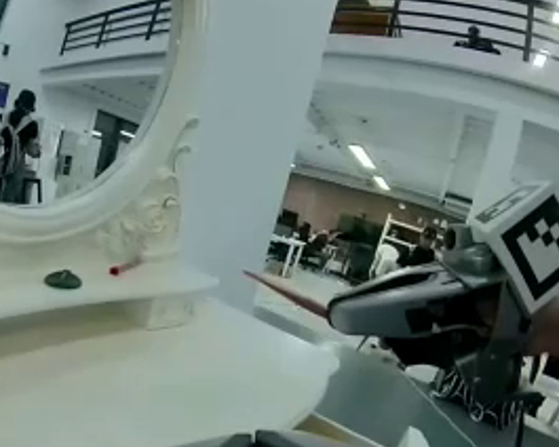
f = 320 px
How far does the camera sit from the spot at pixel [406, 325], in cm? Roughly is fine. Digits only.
22
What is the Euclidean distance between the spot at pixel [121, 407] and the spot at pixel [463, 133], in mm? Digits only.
3919
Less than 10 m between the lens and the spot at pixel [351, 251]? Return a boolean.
True
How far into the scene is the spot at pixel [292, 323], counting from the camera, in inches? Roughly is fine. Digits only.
137
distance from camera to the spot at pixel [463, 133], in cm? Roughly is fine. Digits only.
331
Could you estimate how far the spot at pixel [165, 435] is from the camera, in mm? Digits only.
297
